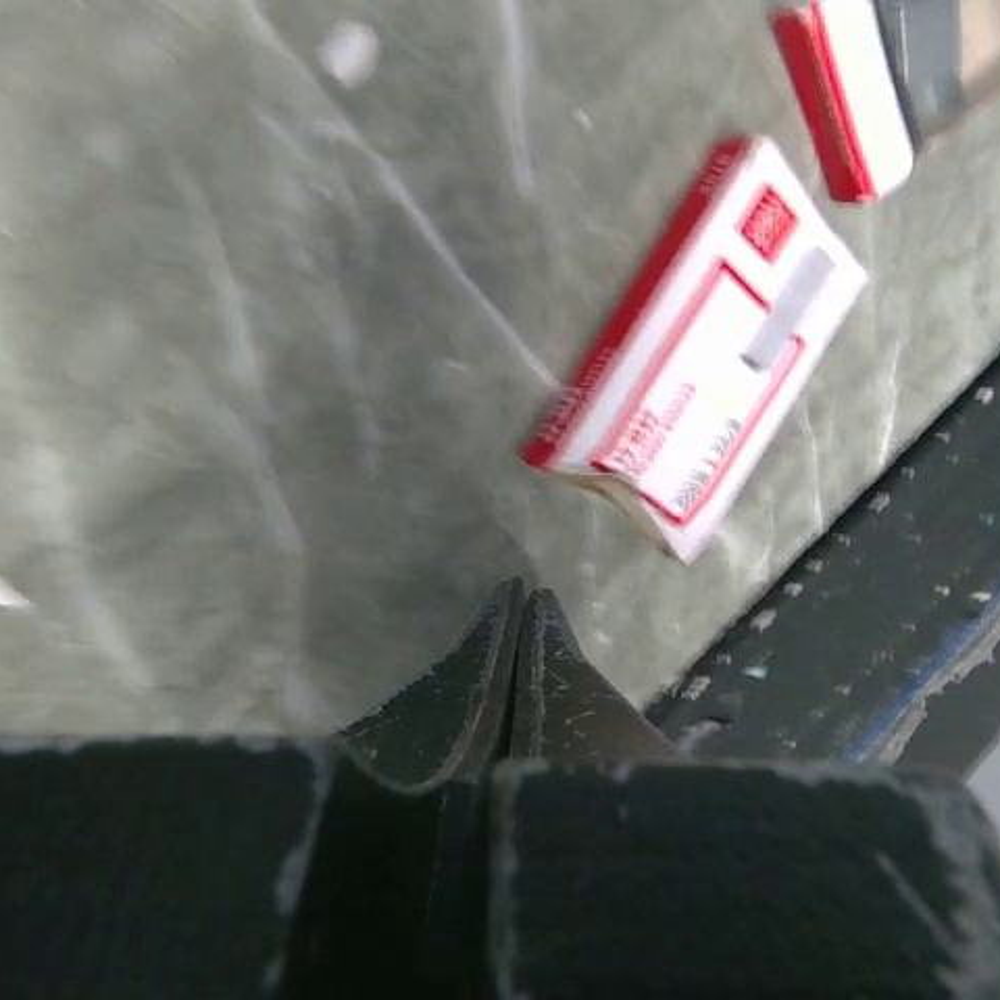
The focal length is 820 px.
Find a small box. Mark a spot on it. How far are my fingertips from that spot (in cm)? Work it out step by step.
Where the fingertips would meet: at (527, 602), depth ≈ 14.9 cm
Small box: at (676, 401), depth ≈ 14.3 cm
Forward = object depth - fingertip depth = 14.3 - 14.9 = -0.6 cm
Right of the fingertips ≈ 2.6 cm
Down from the fingertips ≈ -3.6 cm
Straight-line distance = √(forward² + right² + down²) = √((-0.6)² + 2.6² + (-3.6)²) = 4.5 cm
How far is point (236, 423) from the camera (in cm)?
11.9
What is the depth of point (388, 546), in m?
0.14
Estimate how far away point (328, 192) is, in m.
0.12
